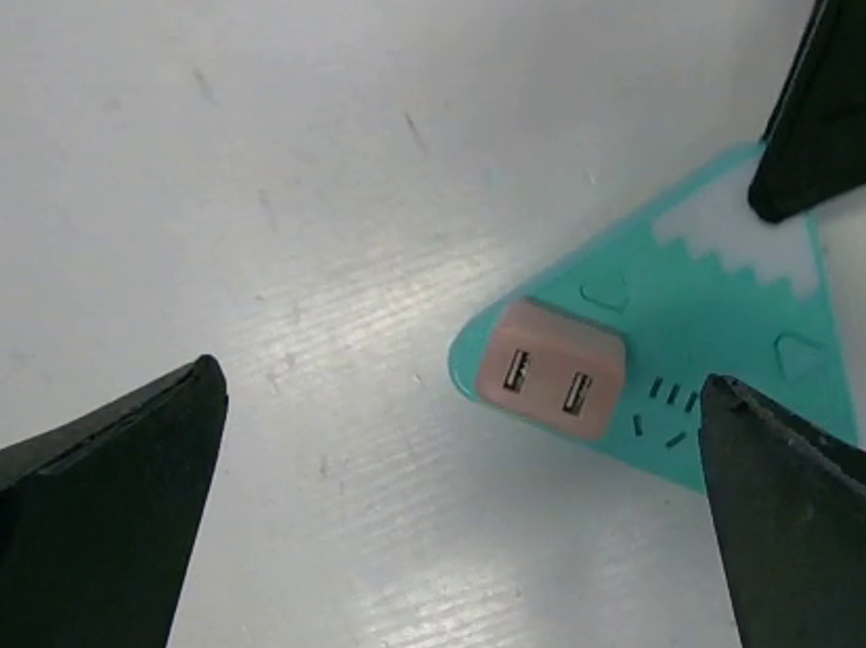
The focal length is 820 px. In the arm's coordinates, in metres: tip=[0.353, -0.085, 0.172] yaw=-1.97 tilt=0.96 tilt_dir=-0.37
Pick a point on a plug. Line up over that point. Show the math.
Plug: at (554, 370)
Going straight down, the gripper lands at: (496, 374)
Error right in the picture ≈ 0.019 m
Error up in the picture ≈ 0.001 m
Picture right, in the arm's axes = (cos(yaw), sin(yaw)) = (cos(-1.97), sin(-1.97)) = (-0.389, -0.921)
Picture up, in the arm's axes = (-sin(yaw), cos(yaw)) = (0.921, -0.389)
Move = error right × picture right + error up × picture up = 0.019 × (-0.389, -0.921) + 0.001 × (0.921, -0.389) = (-0.006, -0.018) m
New position = tip + move = (0.353, -0.085) + (-0.006, -0.018) = (0.347, -0.103) m
Distance to move = √((-0.006)² + (-0.018)²) = 0.019 m
Lined up before the move (within 0.02 m)? 0.019 < 0.02, so yes
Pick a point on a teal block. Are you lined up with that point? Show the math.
Teal block: at (709, 290)
Going straight down, the gripper lands at: (496, 374)
Error right in the picture ≈ 0.070 m
Error up in the picture ≈ 0.027 m
Picture right, in the arm's axes = (cos(yaw), sin(yaw)) = (cos(-1.97), sin(-1.97)) = (-0.389, -0.921)
Picture up, in the arm's axes = (-sin(yaw), cos(yaw)) = (0.921, -0.389)
Move = error right × picture right + error up × picture up = 0.070 × (-0.389, -0.921) + 0.027 × (0.921, -0.389) = (-0.002, -0.075) m
New position = tip + move = (0.353, -0.085) + (-0.002, -0.075) = (0.351, -0.160) m
Distance to move = √((-0.002)² + (-0.075)²) = 0.075 m
Lined up (within 0.02 m)? 0.075 ≥ 0.02, so no
